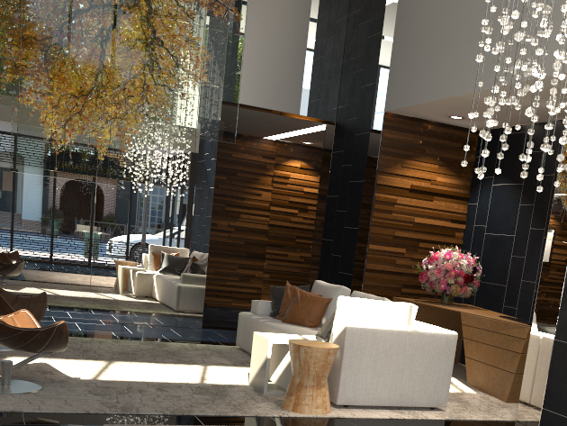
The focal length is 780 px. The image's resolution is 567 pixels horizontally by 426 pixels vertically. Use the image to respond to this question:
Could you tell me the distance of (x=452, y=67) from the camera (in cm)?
804

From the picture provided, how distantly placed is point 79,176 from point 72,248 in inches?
32.2

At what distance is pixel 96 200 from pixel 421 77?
397 cm

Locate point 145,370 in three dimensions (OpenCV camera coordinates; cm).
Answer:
(-120, 135, 668)

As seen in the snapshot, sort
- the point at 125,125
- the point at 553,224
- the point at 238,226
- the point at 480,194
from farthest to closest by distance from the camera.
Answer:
1. the point at 238,226
2. the point at 480,194
3. the point at 125,125
4. the point at 553,224

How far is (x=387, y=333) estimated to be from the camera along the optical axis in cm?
606

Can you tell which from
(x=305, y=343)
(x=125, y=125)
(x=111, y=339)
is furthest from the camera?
(x=125, y=125)

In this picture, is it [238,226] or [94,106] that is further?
[238,226]

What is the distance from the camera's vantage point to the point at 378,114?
9.43 meters

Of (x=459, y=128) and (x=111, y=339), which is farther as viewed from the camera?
(x=459, y=128)

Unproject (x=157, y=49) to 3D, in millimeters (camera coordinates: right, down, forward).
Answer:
(-1303, -1646, 8864)

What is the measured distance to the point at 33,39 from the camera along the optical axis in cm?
844

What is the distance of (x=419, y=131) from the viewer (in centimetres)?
945

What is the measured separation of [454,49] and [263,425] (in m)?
4.52

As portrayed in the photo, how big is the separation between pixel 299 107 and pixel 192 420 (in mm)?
5974

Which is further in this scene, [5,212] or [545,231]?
[5,212]

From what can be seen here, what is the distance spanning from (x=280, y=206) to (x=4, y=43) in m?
5.95

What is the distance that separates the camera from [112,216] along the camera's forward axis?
31.5 ft

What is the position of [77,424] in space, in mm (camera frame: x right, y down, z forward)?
(-1281, 1291, 4724)

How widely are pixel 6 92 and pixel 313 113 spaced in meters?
3.78

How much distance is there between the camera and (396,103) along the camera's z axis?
29.7 ft

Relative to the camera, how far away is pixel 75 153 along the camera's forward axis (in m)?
8.57

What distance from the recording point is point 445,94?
807cm
